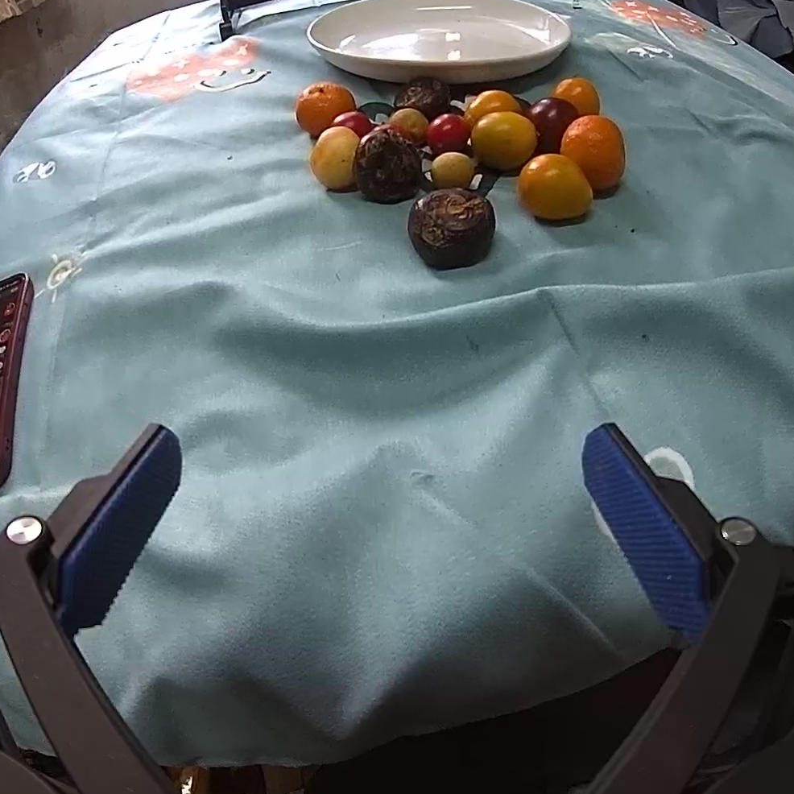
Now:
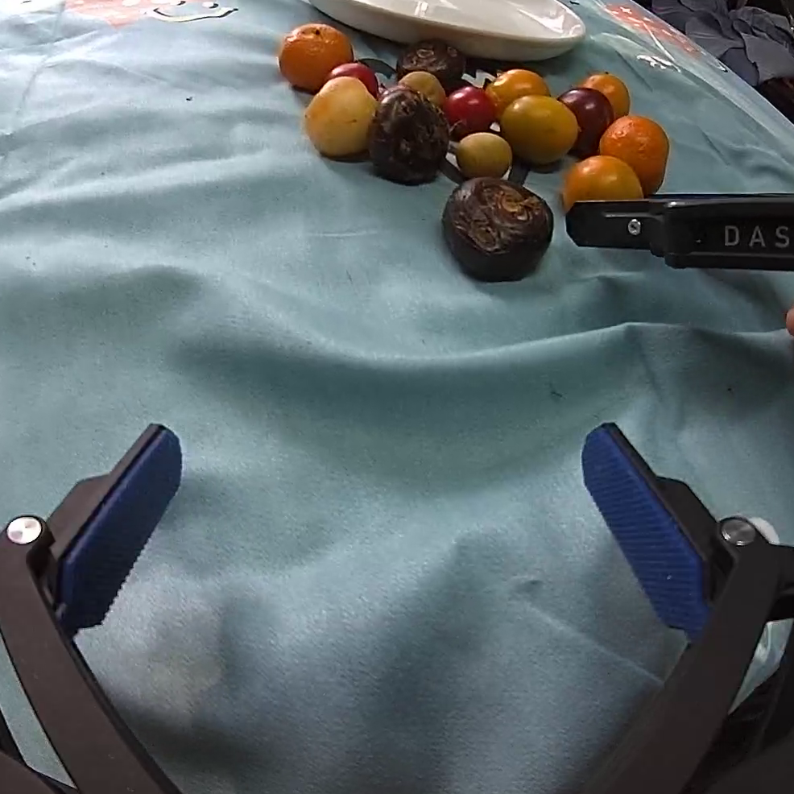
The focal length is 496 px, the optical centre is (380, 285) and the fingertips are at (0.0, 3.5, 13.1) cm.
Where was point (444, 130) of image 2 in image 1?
[412, 156]
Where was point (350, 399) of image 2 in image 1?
[326, 356]
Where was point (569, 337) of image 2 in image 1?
[487, 301]
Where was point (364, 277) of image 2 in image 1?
[349, 276]
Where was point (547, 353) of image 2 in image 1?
[466, 314]
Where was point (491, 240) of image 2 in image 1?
[437, 237]
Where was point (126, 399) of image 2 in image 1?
[182, 370]
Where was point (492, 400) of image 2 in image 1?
[423, 351]
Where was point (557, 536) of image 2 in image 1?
[455, 445]
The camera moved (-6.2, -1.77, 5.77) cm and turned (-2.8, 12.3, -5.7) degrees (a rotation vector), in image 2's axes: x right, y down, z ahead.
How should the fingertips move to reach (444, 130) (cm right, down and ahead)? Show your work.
Same point in image 1: (412, 156)
Lens distortion: small
Corrected for the turn = (412, 156) rotated by (2.8, -12.3, 5.7) degrees = (319, 127)
Shift in x = 319 - 444 = -125 px
Pixels from centre = 319 - 380 = -61 px
Depth = (focal length * move right - pixels from centre * move ahead) / shift = (496 * (-6.2) - (-61) * 5.77) / (-125) = (-3075.2 - (-351.97)) / (-125) = -2723.23 / (-125) = 21.8 cm
Right of the camera ≈ 2.9 cm
Down from the camera ≈ -7.1 cm
Offset = (right, down, depth) - fingertips = (2.9, -7.1, 21.8) - (0.0, 3.5, 13.1) = (2.9, -10.6, 8.7) cm
Between the fingers? no
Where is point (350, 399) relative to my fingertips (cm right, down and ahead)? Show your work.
Same point in image 1: (326, 356)
Lens distortion: small
Corrected for the turn = (326, 356) rotated by (2.8, -12.3, 5.7) degrees = (209, 323)
Shift in x = 209 - 350 = -141 px
Pixels from centre = 209 - 380 = -171 px
Depth = (focal length * move right - pixels from centre * move ahead) / shift = (496 * (-6.2) - (-171) * 5.77) / (-141) = (-3075.2 - (-986.67)) / (-141) = -2088.53 / (-141) = 14.8 cm
Right of the camera = (x - centre x) * depth / focal length = (350 - 380) * 14.8 / 496 = -0.9 cm
Down from the camera = (y - centre y) * depth / focal length = (399 - 285) * 14.8 / 496 = 3.4 cm
Offset = (right, down, depth) - fingertips = (-0.9, 3.4, 14.8) - (0.0, 3.5, 13.1) = (-0.9, -0.1, 1.7) cm
Between the fingers? no
